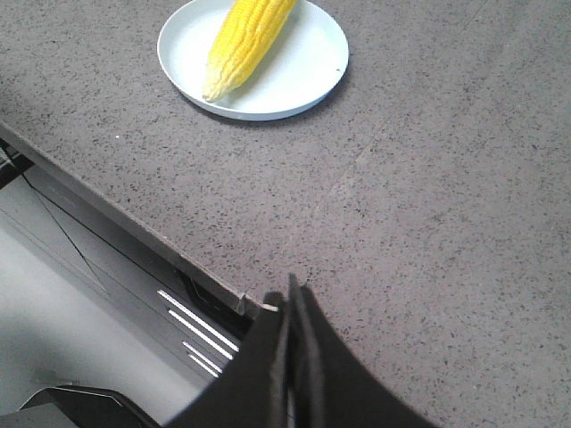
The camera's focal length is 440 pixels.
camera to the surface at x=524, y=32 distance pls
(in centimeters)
Approximately 50.2 centimeters.

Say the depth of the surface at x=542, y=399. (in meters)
Approximately 0.287 meters.

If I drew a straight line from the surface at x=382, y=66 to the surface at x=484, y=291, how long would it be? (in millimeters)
Approximately 248 millimeters.

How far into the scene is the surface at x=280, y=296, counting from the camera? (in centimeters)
Approximately 10.7 centimeters.

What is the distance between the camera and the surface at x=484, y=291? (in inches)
Approximately 12.8 inches.

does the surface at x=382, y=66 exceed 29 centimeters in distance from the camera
Yes.

